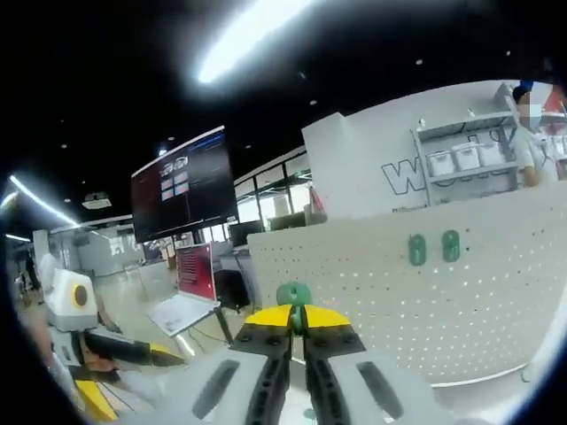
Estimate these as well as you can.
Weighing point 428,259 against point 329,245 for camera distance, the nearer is point 428,259.
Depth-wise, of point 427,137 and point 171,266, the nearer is point 427,137.
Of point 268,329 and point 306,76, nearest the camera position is point 268,329.
